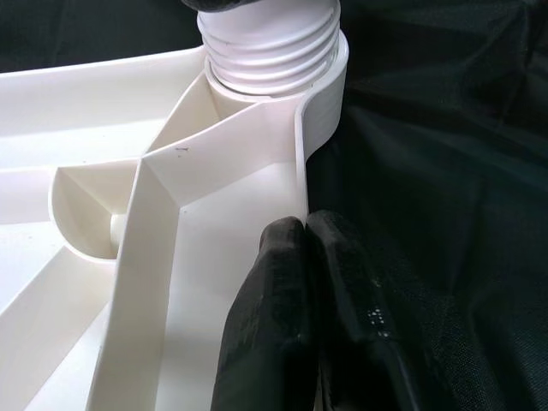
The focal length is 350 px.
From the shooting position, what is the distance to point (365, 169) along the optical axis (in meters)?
0.154

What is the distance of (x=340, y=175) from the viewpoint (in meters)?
0.154

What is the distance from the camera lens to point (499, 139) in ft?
0.508

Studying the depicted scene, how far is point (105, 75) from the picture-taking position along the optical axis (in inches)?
6.90

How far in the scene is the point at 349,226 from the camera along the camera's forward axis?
8.4 centimetres

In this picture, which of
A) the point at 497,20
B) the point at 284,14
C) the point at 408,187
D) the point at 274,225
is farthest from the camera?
the point at 497,20

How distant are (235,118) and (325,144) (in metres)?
0.048

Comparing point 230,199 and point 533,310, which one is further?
point 230,199

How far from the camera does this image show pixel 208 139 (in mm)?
144

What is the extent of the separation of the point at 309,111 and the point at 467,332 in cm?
9.4

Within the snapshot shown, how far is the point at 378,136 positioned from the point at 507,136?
0.057 meters

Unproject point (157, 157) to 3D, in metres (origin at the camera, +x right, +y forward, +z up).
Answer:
(-0.049, 0.143, 0.020)

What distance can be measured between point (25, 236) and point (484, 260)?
204 mm

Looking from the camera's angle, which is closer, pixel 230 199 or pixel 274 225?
pixel 274 225

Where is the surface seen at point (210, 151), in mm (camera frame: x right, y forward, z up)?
(-28, 148, 23)

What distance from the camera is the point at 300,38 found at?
11.5 cm

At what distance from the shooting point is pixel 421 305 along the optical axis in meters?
0.119

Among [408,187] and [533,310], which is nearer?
[533,310]

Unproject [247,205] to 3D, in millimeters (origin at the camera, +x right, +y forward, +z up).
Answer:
(-13, 159, 0)

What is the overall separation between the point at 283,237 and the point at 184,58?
0.126 metres

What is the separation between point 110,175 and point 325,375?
13.0cm

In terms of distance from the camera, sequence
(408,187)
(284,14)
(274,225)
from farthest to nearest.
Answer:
1. (408,187)
2. (284,14)
3. (274,225)

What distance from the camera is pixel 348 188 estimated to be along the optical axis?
0.150 meters
